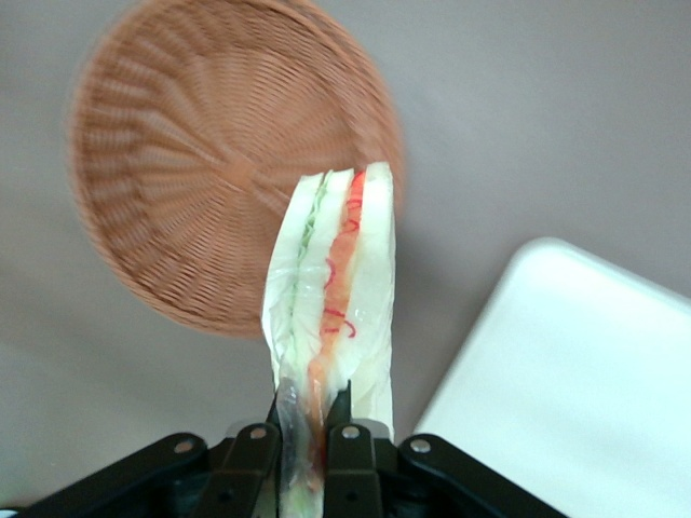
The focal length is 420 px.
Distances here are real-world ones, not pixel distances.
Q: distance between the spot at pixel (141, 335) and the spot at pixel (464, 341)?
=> 13.6 in.
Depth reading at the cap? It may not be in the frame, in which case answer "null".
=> null
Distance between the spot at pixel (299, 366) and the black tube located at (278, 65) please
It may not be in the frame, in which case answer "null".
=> null
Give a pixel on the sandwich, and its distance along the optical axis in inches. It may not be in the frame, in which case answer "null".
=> (332, 287), 6.1 in
